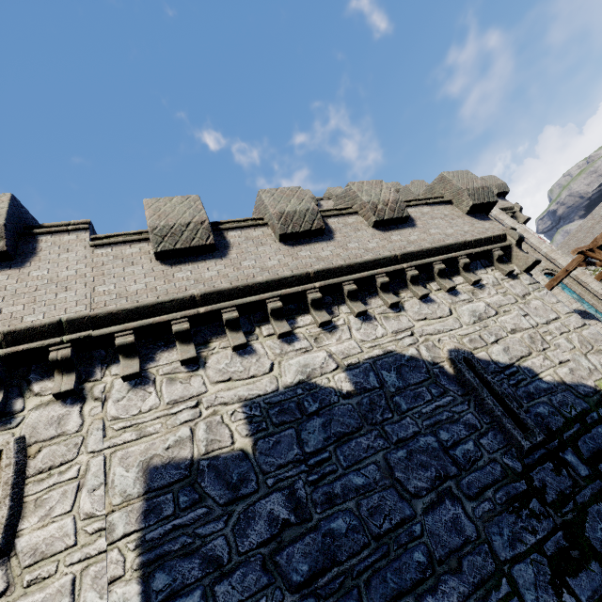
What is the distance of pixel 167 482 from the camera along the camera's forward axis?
4594 mm

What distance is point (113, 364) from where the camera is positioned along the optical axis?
223 inches

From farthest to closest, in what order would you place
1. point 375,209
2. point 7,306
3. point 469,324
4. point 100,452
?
point 375,209 → point 469,324 → point 7,306 → point 100,452

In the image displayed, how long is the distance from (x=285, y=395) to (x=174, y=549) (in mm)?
2700

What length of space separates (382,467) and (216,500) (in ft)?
9.02

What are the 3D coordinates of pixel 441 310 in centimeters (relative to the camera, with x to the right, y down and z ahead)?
(369, 26, 790)

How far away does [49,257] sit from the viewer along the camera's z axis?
645 cm

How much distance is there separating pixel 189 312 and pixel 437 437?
541 centimetres

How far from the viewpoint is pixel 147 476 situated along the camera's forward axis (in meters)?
4.60

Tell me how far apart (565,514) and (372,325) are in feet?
15.1

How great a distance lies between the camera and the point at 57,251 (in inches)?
259

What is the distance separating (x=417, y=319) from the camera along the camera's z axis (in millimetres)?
7570

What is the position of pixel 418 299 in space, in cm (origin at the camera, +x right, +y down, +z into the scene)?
(312, -4, 802)

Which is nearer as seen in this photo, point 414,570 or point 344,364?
point 414,570

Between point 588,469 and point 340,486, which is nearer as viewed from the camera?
point 340,486

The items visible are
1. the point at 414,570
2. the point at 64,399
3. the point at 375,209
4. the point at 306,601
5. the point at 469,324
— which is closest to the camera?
the point at 306,601

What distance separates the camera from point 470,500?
5.04m

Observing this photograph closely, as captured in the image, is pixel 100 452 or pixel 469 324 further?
pixel 469 324

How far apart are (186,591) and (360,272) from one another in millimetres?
6719

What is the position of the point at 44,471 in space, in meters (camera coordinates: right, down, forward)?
(-3.77, 2.51, 4.43)

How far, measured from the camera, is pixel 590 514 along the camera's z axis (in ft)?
17.0

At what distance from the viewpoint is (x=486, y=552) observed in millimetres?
4602

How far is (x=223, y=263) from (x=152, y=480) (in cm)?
444
